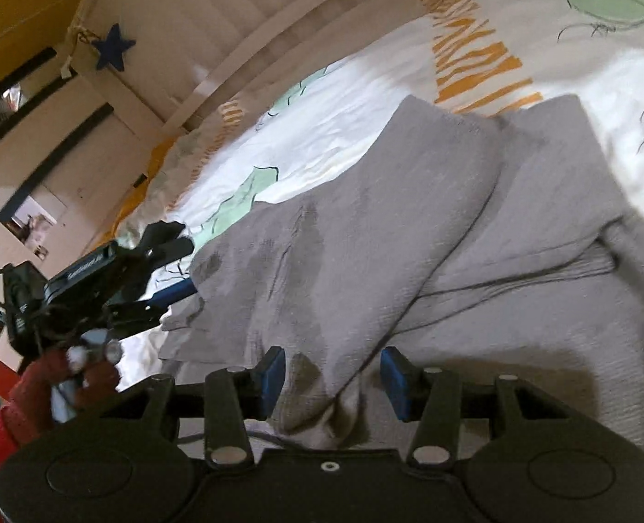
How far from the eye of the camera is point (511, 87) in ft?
0.802

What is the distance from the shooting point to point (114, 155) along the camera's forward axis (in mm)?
1260

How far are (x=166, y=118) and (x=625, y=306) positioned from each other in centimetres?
175.3

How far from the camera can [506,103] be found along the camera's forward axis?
236mm

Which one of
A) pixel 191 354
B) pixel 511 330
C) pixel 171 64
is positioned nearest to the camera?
pixel 511 330

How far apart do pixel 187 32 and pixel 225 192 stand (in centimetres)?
93.6

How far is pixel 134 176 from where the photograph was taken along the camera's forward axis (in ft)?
4.309

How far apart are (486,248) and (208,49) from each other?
4.612 feet

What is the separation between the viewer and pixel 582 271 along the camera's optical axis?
113 mm

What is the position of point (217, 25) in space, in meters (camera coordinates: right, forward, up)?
(-0.407, 1.047, 0.911)

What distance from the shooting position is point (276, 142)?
64.1cm

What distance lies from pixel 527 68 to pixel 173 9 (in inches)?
53.96

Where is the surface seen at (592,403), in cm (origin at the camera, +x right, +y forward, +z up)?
(9.3, 8.4, -4.8)

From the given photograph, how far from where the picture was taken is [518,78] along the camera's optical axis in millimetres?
244

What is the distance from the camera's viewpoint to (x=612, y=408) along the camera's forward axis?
0.076 metres

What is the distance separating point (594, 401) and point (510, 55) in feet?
1.143

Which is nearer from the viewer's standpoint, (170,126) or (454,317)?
(454,317)

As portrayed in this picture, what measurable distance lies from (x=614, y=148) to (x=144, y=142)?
1.659 metres

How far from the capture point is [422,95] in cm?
35.8

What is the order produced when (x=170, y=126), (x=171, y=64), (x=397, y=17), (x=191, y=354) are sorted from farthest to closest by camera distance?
1. (x=170, y=126)
2. (x=171, y=64)
3. (x=397, y=17)
4. (x=191, y=354)

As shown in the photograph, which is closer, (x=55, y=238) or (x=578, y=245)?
(x=578, y=245)

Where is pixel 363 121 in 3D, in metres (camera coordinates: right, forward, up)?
(0.053, 0.422, 0.184)

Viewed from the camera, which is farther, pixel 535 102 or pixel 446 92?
pixel 446 92
